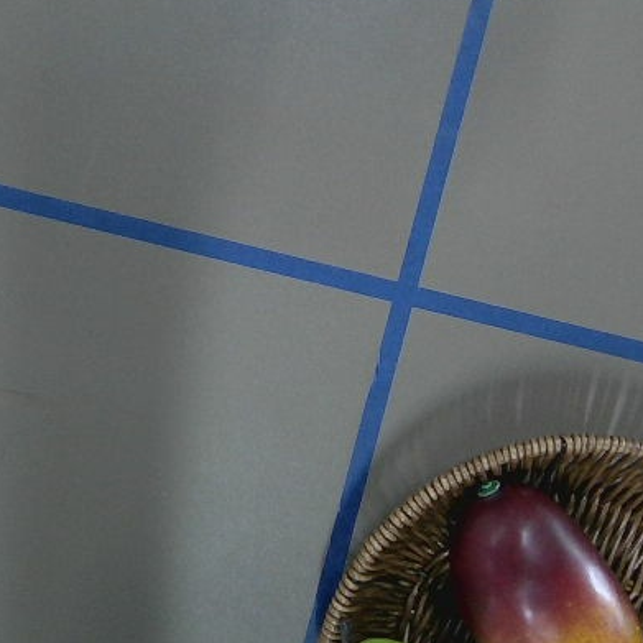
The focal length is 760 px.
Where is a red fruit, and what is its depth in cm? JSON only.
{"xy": [536, 592], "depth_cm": 31.4}
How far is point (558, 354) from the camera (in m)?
0.37
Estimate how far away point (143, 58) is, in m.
0.35
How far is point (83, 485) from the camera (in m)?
0.37
